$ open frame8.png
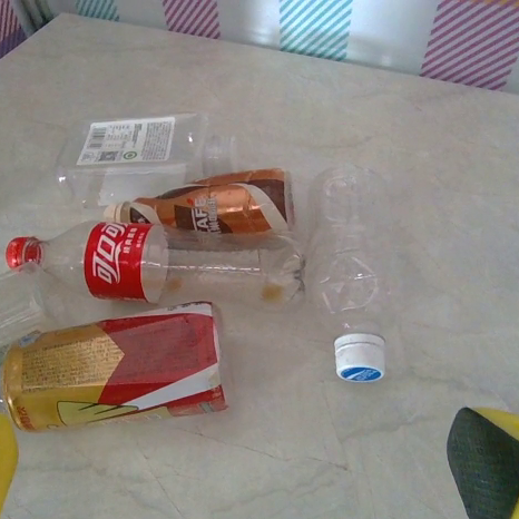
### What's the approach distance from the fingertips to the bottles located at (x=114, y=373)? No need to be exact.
14cm

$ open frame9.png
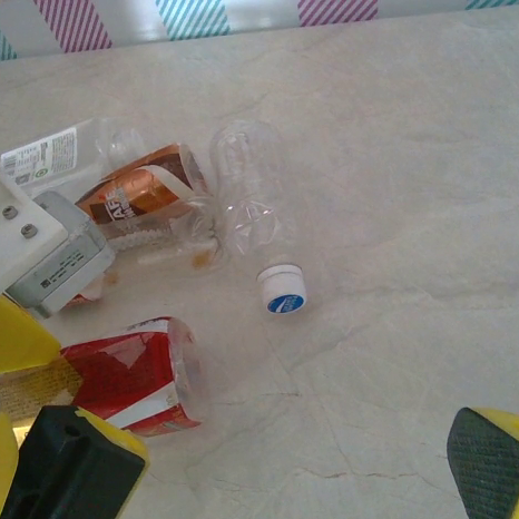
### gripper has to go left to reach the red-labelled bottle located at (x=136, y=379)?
yes

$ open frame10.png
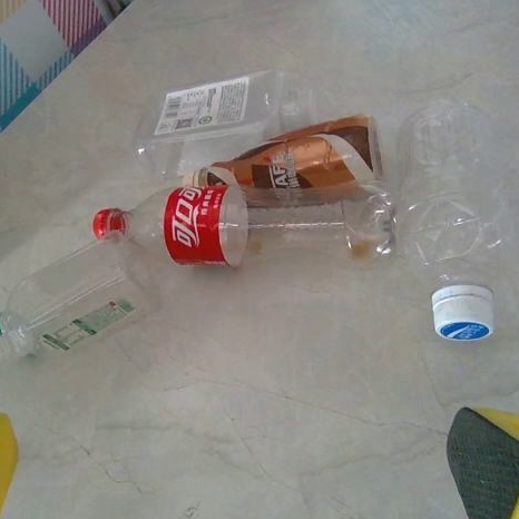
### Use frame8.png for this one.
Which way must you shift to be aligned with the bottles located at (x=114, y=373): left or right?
left

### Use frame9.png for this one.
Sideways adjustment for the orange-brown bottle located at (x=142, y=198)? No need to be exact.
left by 7cm

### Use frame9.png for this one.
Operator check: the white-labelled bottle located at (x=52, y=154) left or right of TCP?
left

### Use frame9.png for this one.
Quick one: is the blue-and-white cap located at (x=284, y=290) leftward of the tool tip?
no

